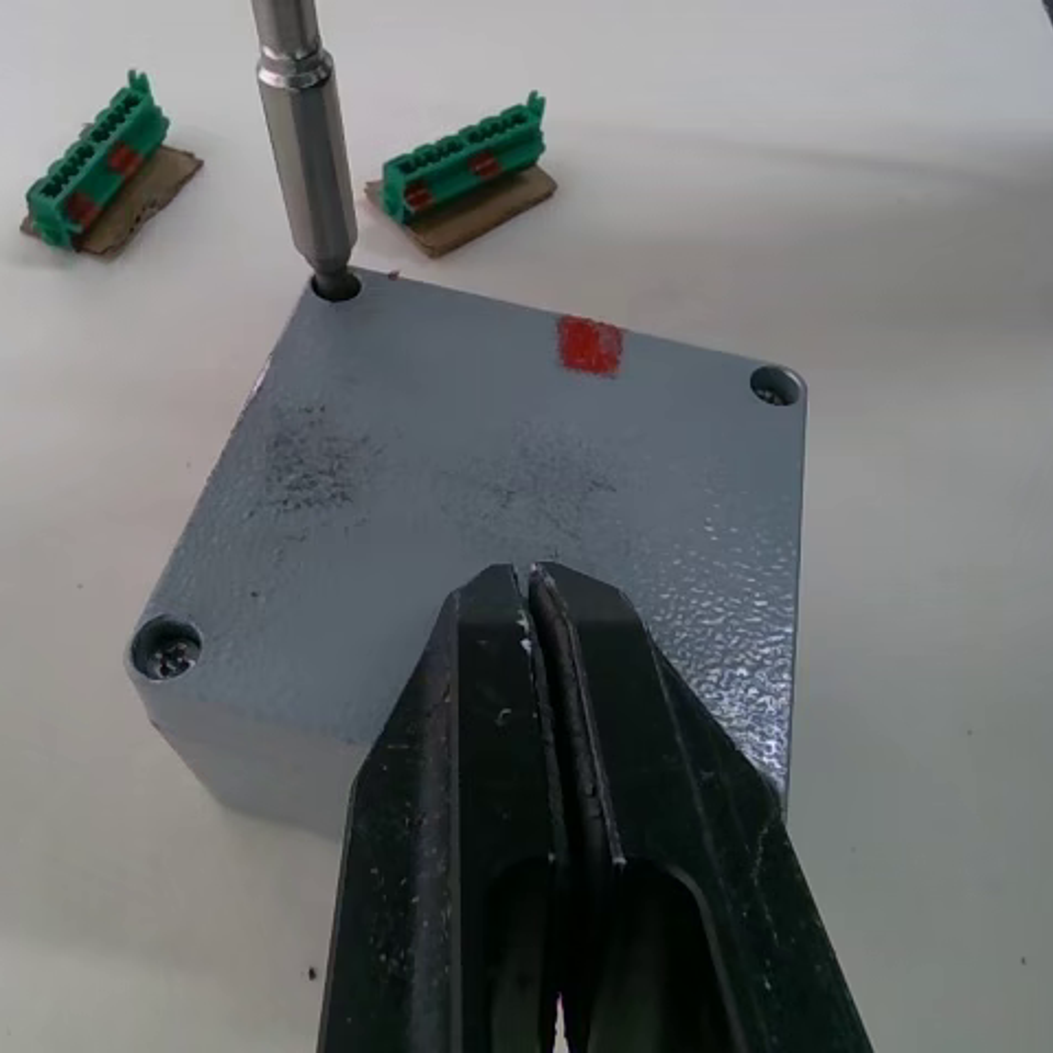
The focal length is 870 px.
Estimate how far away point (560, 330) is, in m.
0.124
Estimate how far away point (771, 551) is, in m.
0.108
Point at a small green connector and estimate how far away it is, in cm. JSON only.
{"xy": [444, 170], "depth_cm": 20.0}
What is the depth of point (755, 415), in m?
0.119
